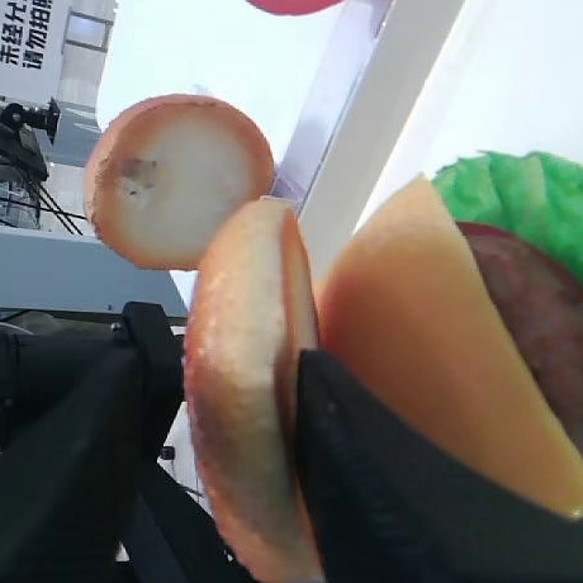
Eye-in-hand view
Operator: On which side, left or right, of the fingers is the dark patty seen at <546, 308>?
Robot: Right.
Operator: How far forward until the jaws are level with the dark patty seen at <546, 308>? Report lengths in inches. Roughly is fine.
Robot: 1 inch.
